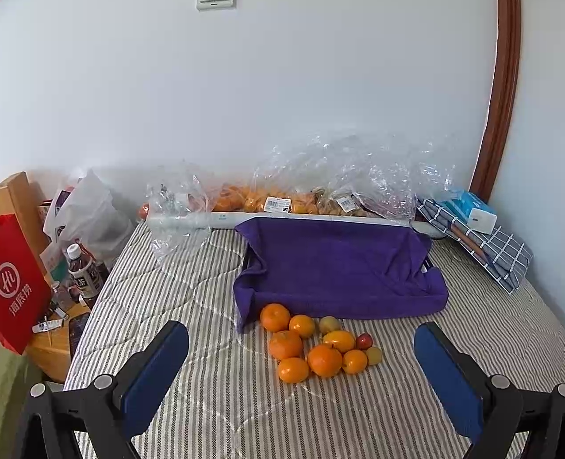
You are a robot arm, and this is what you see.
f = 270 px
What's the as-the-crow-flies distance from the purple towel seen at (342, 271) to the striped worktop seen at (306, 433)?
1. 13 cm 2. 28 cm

2.

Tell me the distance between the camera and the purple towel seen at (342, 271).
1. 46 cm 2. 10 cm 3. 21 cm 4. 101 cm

1.

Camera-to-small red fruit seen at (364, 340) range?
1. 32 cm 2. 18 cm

1.

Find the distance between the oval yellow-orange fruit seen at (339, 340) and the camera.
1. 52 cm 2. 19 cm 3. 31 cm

3.

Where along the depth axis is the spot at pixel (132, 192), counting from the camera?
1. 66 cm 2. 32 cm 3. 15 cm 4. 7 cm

1.

